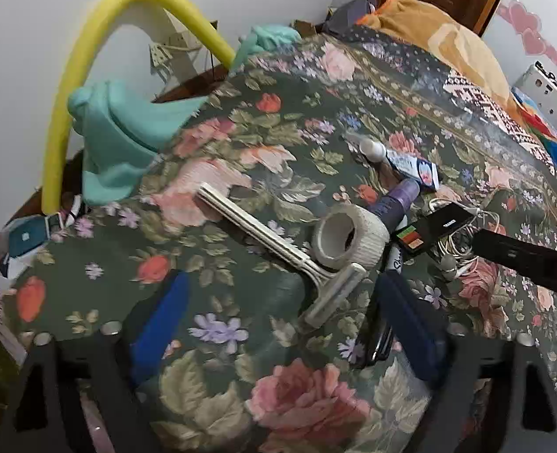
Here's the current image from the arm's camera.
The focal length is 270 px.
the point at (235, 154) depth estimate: 17.5 cm.
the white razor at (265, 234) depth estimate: 15.3 cm.
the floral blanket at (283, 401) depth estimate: 11.3 cm.
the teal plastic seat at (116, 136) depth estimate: 47.7 cm.
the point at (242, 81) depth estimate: 24.5 cm.
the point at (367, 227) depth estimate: 13.5 cm.
